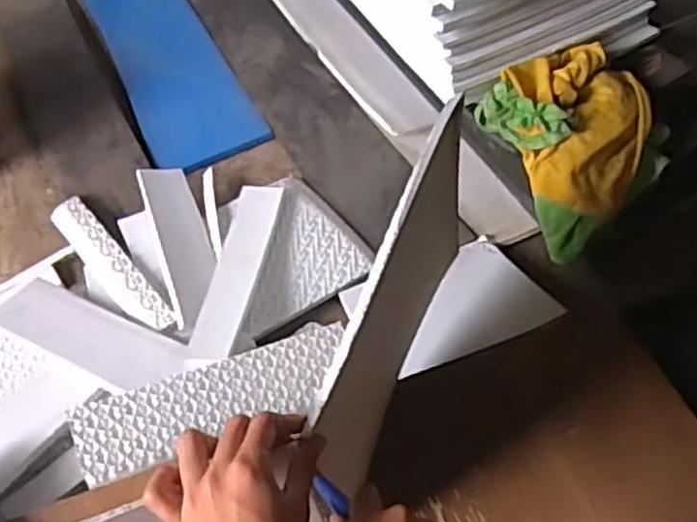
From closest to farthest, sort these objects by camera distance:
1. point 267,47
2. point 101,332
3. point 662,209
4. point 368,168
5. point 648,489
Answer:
1. point 648,489
2. point 101,332
3. point 662,209
4. point 368,168
5. point 267,47

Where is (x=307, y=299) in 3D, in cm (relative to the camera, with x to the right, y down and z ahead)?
(-4.6, 4.4, 89.6)

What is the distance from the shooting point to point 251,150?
1079 mm

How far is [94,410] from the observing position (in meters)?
0.744

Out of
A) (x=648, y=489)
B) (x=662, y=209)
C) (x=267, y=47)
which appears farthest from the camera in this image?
(x=267, y=47)

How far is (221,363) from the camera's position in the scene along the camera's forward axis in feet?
2.578

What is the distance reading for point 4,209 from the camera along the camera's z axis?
1.050 m

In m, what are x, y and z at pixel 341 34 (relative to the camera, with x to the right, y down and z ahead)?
(-0.009, -0.343, 1.169)

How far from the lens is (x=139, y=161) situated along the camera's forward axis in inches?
42.58

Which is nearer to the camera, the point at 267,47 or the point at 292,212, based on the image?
the point at 292,212

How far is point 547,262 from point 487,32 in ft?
0.892

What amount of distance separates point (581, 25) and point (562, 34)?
0.095ft

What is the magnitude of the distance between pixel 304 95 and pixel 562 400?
1.997ft

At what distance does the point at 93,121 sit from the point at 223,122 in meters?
0.192

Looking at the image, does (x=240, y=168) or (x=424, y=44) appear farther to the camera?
(x=240, y=168)

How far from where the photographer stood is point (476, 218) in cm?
96.2

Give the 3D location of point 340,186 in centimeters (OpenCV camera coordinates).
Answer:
(-0.9, -9.9, 102.8)

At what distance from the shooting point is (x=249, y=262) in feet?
2.962

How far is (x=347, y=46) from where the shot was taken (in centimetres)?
115.6

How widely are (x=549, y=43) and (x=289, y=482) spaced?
686mm

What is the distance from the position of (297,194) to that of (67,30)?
1.840 ft

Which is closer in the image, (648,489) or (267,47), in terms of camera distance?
(648,489)

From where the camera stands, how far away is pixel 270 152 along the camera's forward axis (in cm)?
107.5
